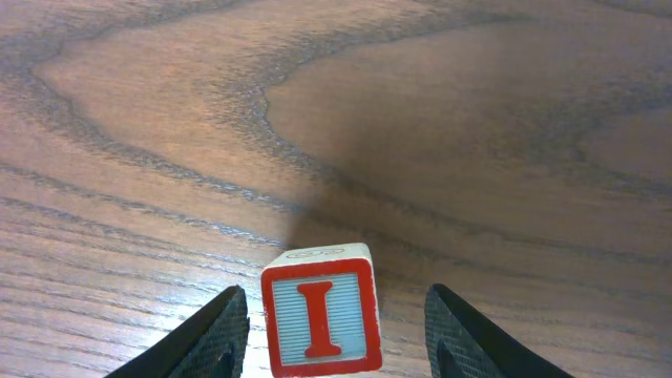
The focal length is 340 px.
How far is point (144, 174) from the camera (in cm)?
12.4
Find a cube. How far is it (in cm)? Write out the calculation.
Pixel: (318, 284)
Opposite edges: (266, 318), (376, 305)
Apparent size = sqrt((376 - 266)**2 + (318 - 305)**2) = 111 px
Physical size ~ 2.7 cm
Distance = focal length * physical size / apparent size = 340 * 2.7 / 111 = 8.3 cm
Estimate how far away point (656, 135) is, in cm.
11.3
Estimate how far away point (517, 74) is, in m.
0.116
